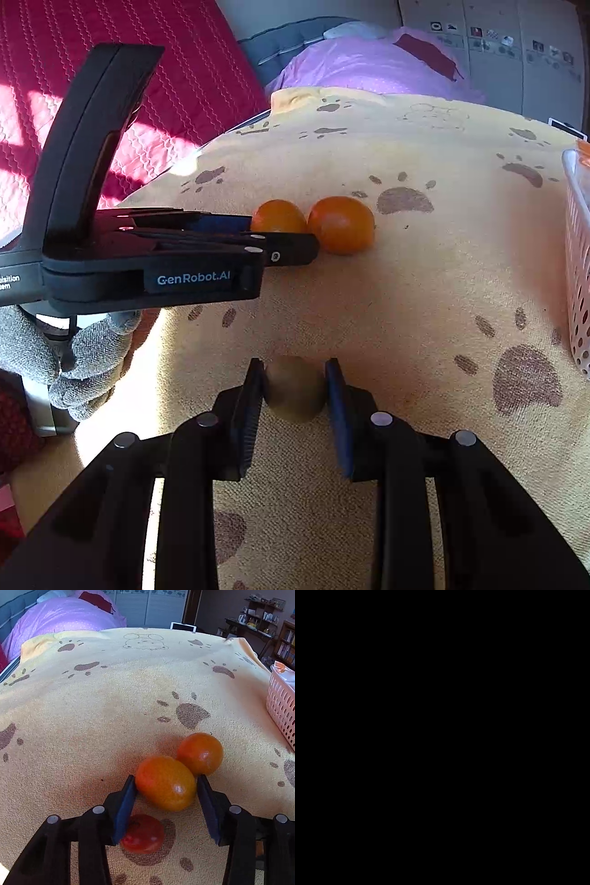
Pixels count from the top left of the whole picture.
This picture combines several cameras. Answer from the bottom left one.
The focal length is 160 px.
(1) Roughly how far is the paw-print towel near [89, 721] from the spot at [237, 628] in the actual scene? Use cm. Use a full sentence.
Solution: The distance separating the paw-print towel near [89, 721] and the spot at [237, 628] is roughly 347.0cm.
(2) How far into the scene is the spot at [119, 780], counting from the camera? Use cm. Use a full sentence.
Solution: The spot at [119, 780] appears at a camera distance of 13.0cm.
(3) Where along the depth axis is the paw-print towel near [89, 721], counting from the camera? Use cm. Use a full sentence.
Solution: The paw-print towel near [89, 721] lies at roughly 16.5cm from the camera.
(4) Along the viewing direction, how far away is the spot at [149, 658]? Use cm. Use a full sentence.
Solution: The distance from the camera to the spot at [149, 658] comes out to 26.0cm.
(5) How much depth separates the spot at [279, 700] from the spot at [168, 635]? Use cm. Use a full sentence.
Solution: Depth-wise, the spot at [168, 635] exceeds the spot at [279, 700] by 19.7cm.
